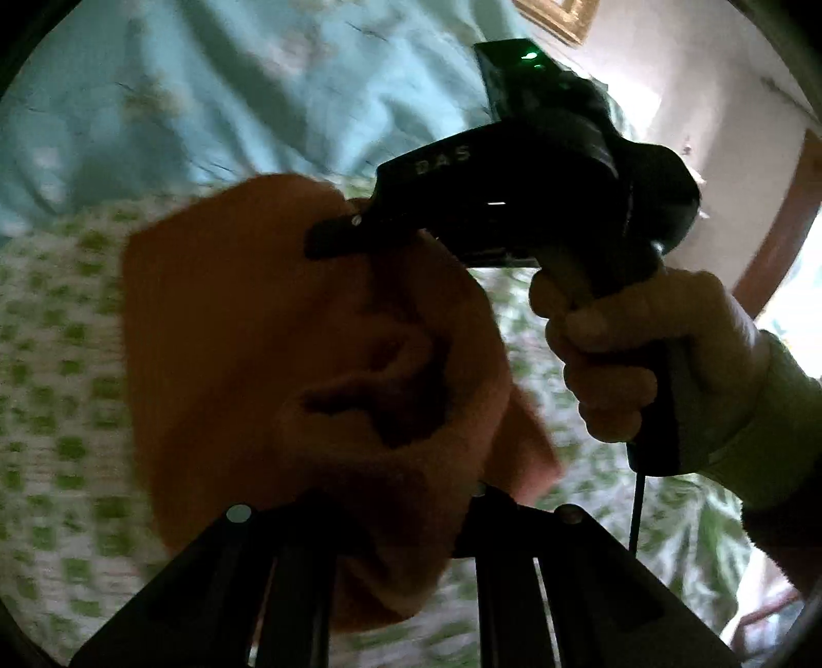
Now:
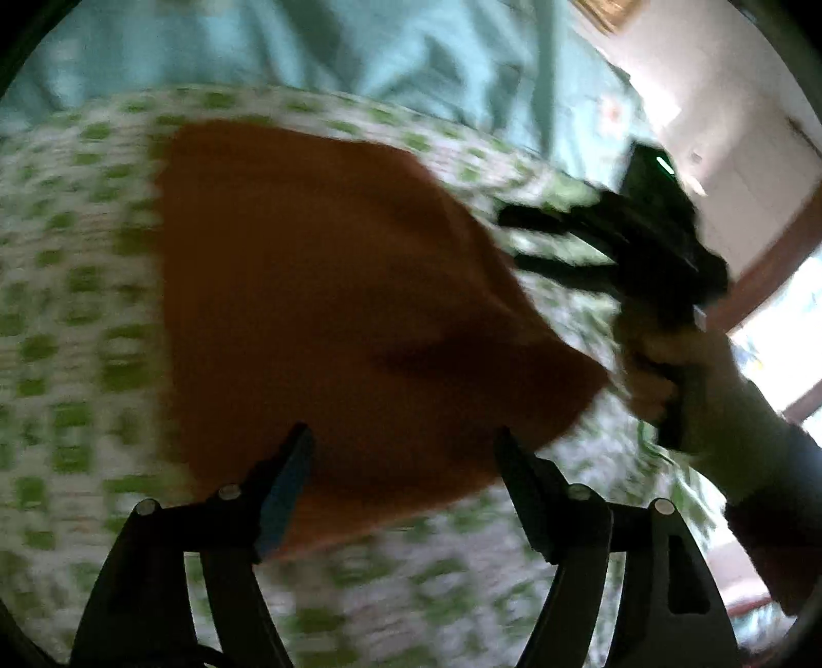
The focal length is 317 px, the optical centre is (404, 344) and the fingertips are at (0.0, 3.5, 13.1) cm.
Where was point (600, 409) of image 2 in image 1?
[614, 452]
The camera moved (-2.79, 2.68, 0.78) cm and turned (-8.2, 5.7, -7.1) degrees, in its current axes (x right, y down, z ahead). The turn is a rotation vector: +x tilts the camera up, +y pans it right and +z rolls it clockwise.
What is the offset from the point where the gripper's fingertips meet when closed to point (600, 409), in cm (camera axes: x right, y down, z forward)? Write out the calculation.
Same point in image 1: (614, 452)
Lens distortion: too large to triangulate
Depth by eye ~ 27.4 cm
Right of the camera ~ 19.9 cm
Down from the camera ~ 6.6 cm
From the fingertips = (right, down, depth) - fingertips = (19.9, 6.6, 27.4) - (0.0, 3.5, 13.1) = (19.9, 3.1, 14.3) cm
Between the fingers? no
